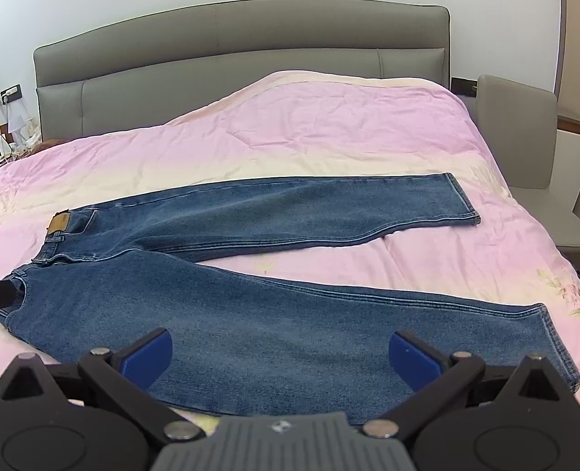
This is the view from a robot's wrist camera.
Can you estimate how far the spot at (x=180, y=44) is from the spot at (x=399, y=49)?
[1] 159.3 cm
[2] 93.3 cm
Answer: 2
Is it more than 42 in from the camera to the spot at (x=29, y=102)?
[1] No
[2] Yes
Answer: 2
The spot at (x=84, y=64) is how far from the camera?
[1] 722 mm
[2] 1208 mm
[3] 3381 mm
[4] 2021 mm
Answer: 2
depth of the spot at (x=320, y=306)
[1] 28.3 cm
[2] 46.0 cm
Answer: 2
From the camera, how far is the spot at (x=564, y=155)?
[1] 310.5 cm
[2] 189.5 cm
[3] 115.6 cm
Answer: 3
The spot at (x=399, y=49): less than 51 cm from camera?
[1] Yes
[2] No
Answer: 2
